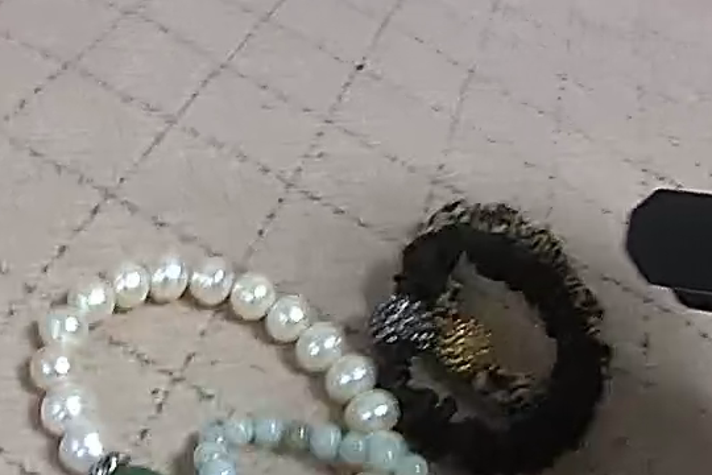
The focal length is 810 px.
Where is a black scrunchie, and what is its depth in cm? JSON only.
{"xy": [524, 434], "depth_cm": 15.8}
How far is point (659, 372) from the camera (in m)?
0.194
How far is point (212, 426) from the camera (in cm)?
15.1
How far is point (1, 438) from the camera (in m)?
0.138
